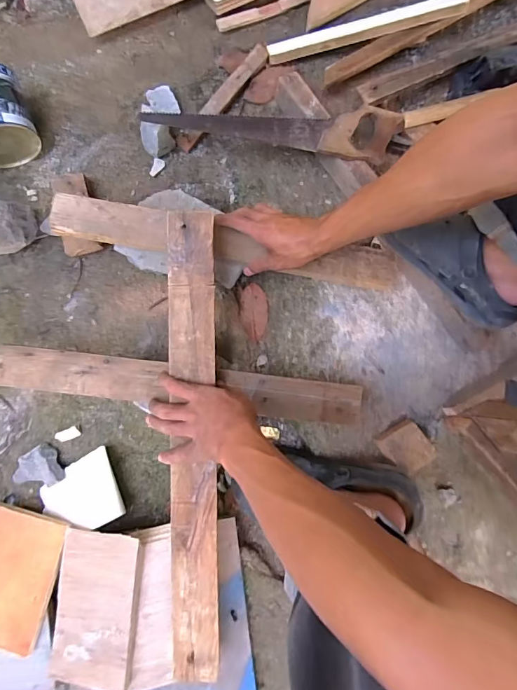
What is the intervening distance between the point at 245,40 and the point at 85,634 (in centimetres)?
99.8

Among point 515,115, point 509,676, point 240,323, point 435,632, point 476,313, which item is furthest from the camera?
point 240,323

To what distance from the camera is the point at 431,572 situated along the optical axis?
0.847 feet

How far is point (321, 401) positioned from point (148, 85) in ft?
2.084

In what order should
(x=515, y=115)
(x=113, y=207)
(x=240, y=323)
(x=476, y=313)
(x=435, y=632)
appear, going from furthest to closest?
(x=240, y=323) → (x=476, y=313) → (x=113, y=207) → (x=515, y=115) → (x=435, y=632)

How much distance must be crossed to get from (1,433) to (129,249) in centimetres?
35.8

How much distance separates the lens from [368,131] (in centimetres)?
73.7

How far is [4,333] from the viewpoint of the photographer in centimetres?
65.1

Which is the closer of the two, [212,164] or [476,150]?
[476,150]

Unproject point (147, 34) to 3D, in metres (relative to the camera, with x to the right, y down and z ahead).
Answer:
(-0.211, -0.589, 0.701)

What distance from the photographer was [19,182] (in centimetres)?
66.2

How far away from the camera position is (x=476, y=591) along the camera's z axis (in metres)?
0.241

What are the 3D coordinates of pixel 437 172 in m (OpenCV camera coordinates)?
(0.158, -0.155, 0.361)

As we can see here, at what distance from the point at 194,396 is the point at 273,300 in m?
0.258

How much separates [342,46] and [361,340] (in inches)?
21.17

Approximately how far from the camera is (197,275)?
0.517 metres

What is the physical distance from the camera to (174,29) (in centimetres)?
71.1

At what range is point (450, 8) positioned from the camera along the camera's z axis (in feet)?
2.267

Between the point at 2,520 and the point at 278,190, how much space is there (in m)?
0.673

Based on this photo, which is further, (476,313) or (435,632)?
(476,313)

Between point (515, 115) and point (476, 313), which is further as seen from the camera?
point (476, 313)

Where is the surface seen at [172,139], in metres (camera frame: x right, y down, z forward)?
(-0.152, -0.365, 0.677)

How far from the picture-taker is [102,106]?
688 mm
